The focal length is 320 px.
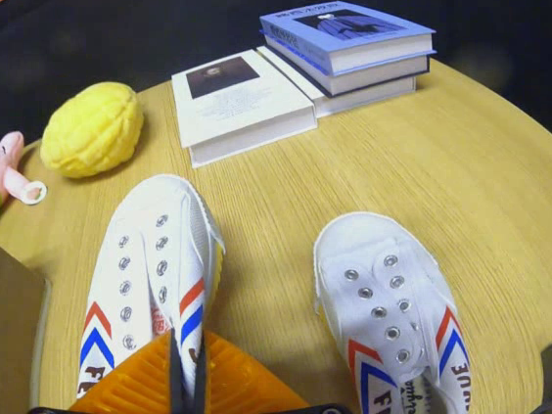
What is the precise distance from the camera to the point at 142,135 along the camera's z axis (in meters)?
0.46

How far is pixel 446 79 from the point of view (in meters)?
0.40

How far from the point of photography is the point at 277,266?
0.26 meters

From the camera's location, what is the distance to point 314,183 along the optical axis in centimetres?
32.4

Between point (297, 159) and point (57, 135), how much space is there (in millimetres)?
305

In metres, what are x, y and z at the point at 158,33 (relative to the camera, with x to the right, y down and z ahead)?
(-0.226, -0.429, 0.559)

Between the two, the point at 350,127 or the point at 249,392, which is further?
the point at 350,127

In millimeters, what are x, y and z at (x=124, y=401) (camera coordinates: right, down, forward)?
(-43, 74, 78)

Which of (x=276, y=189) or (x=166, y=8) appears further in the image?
(x=166, y=8)

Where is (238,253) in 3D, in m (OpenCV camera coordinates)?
(-0.032, 0.047, 0.278)

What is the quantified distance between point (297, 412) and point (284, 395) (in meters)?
0.02

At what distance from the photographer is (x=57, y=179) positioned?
42.3cm

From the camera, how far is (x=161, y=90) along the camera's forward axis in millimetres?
573

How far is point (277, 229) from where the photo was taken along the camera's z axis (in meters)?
0.29

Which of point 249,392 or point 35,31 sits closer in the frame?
point 249,392

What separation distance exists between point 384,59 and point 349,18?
0.12 meters

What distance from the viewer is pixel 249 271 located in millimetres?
264

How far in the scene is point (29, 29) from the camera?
0.44 m

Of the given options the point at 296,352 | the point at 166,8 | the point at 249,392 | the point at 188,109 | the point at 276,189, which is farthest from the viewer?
the point at 166,8

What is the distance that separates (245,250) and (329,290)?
0.10 meters

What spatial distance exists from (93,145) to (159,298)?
30.0 centimetres

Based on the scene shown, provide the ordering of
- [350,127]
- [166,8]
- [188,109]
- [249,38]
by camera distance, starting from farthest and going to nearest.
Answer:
1. [249,38]
2. [166,8]
3. [188,109]
4. [350,127]

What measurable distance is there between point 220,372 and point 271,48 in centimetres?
55.7
